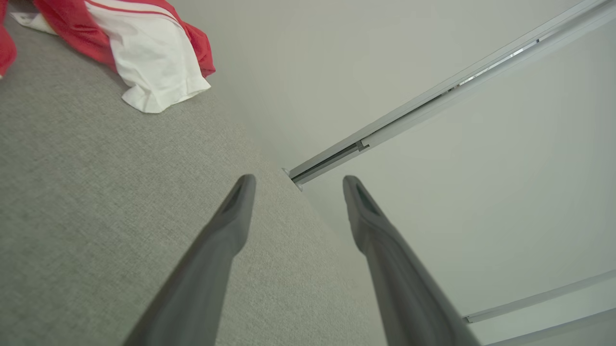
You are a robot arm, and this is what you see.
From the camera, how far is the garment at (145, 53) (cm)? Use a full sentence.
The camera sees the garment at (145, 53) at a depth of 22.3 cm.
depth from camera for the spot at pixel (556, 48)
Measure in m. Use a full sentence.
The spot at pixel (556, 48) is at a depth of 0.571 m.
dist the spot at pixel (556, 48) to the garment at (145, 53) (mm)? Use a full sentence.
The straight-line distance between the spot at pixel (556, 48) and the garment at (145, 53) is 900 mm.
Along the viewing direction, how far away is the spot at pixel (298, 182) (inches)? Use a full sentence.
Seen from the camera, the spot at pixel (298, 182) lies at a depth of 32.3 in.
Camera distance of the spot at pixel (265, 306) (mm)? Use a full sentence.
The distance between the lens and the spot at pixel (265, 306) is 238 mm.
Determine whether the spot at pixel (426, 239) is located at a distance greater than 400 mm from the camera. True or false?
true
